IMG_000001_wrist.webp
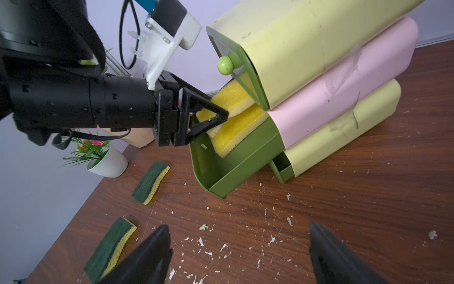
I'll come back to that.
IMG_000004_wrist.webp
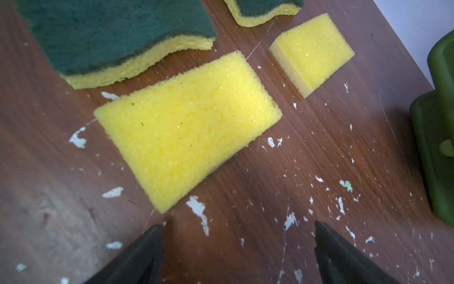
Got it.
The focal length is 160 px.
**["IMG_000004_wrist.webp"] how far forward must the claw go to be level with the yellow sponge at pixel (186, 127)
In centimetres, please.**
Something like 4.1 cm.

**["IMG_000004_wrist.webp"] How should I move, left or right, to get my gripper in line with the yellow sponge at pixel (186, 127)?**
Should be left.

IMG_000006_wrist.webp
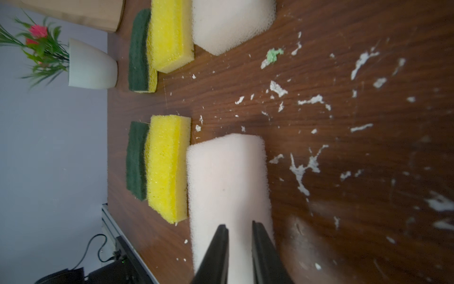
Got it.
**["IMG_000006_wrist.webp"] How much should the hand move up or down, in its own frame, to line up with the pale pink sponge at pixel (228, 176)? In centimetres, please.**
Around 2.0 cm up, I think.

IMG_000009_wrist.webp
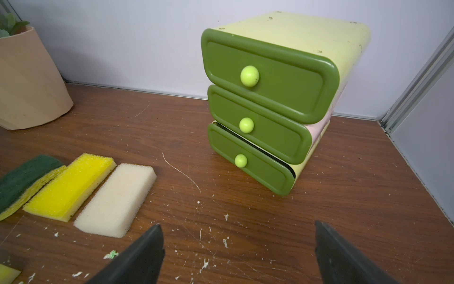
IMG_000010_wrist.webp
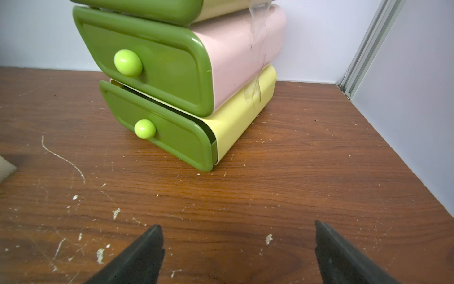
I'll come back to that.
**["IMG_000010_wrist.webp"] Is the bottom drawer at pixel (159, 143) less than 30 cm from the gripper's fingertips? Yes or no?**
Yes.

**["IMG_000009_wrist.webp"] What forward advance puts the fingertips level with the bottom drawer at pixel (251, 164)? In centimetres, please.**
The bottom drawer at pixel (251, 164) is 19.0 cm ahead.

